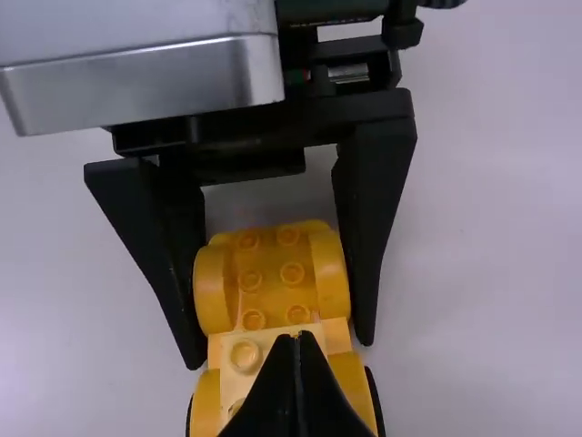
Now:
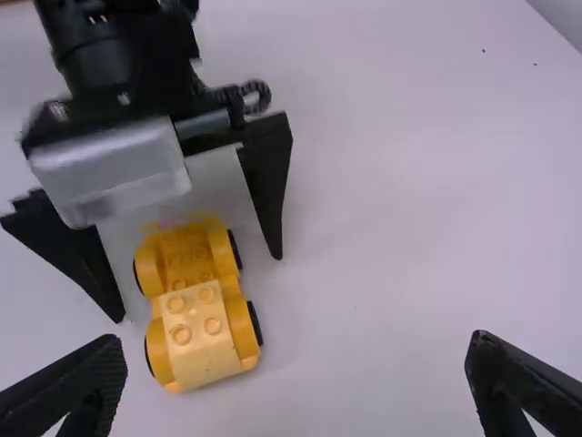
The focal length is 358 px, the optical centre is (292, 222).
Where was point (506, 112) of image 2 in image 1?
out of view
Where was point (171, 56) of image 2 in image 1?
moved
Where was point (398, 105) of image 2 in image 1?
out of view
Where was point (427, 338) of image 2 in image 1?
out of view
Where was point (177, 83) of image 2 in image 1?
moved
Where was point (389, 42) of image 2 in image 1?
out of view
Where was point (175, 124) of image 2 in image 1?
moved
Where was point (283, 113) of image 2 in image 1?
moved
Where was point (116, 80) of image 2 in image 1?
moved
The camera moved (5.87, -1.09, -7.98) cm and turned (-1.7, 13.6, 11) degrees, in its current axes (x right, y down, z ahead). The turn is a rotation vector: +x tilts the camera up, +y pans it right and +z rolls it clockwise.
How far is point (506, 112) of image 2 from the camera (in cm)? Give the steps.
Match in image 1: out of view, so can't triangulate
Depth by eye ~ 30.3 cm
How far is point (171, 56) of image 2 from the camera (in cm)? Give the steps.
Match in image 1: it moved, so can't triangulate
Depth by eye ~ 13.2 cm
